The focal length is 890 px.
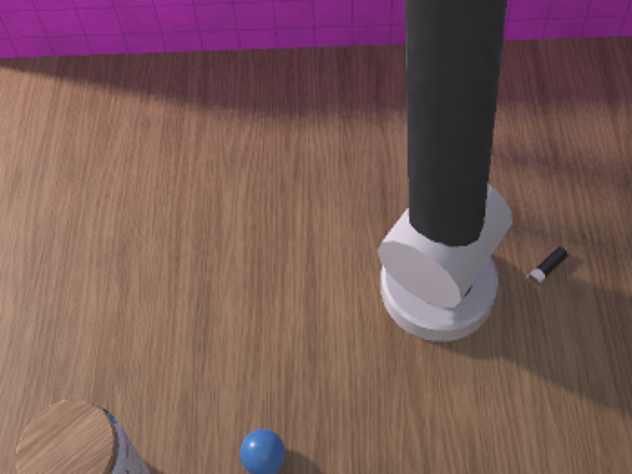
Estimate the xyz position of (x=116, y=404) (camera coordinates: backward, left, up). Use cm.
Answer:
(-91.7, 20.0, -16.5)

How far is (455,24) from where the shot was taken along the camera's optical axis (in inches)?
22.67

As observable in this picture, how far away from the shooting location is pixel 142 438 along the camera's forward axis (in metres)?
0.899

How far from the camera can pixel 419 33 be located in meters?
0.599

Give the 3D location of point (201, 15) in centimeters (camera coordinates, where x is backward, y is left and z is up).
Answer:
(-109.3, 14.4, 28.0)

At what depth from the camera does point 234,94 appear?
1111 millimetres

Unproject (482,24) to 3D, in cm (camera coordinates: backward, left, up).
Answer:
(-57.9, -11.2, 14.2)

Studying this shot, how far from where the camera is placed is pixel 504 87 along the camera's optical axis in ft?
3.607

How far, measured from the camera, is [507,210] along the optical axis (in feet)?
2.799

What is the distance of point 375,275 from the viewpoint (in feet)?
3.204

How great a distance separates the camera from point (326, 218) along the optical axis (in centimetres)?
101.5

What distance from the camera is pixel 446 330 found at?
2.981 feet
